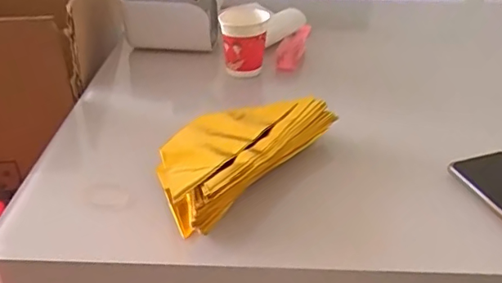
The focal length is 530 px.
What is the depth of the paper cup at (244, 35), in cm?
78.8
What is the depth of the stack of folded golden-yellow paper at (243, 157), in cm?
56.7
